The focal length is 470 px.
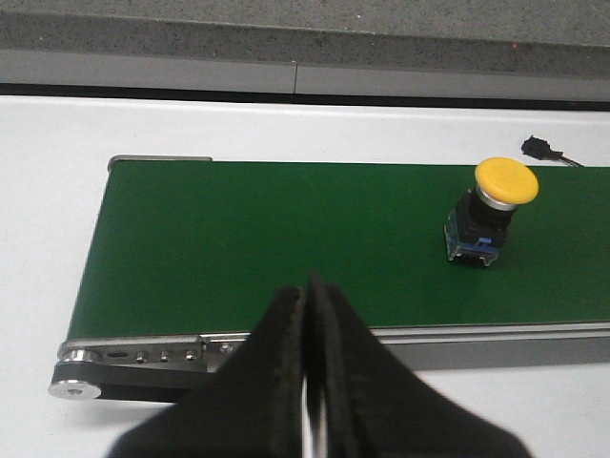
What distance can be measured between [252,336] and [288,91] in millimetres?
490

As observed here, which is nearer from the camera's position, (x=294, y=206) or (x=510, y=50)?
(x=294, y=206)

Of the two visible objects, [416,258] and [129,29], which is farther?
[129,29]

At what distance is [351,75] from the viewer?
533 millimetres

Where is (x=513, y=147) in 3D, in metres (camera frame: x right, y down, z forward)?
(0.238, -0.071, 0.543)

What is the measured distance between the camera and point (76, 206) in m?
0.416

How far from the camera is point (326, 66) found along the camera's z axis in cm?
51.7

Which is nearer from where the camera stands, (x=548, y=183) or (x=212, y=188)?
(x=212, y=188)

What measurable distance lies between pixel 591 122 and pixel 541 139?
87mm

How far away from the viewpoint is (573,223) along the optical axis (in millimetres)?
380

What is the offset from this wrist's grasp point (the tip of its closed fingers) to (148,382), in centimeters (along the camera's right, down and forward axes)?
(-9.1, 6.7, 15.9)

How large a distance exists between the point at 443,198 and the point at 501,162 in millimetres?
80

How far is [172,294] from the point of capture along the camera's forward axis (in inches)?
11.76

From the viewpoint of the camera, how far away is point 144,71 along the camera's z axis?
0.506 meters

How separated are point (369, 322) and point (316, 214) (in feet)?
0.308

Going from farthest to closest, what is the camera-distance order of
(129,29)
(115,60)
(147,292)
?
(115,60) > (129,29) > (147,292)

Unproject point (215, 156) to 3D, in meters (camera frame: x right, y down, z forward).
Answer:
(-0.092, -0.054, 0.481)

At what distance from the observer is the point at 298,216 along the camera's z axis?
35.4 cm

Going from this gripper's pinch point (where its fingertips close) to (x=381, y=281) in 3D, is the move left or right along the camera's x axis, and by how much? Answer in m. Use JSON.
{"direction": "right", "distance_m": 0.053}

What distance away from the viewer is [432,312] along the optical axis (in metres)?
0.311

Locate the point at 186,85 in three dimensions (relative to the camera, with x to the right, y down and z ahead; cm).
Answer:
(-13.3, -13.9, 52.8)

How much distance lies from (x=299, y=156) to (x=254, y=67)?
0.368ft

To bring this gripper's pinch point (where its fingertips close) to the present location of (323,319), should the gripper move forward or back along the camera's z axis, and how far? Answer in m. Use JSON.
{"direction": "back", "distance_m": 0.024}

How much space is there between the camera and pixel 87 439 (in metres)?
0.301

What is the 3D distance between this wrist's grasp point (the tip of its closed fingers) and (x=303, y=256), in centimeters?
21.3

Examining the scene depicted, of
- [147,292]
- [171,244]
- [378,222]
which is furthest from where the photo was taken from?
[378,222]

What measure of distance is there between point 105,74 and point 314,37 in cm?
22.6
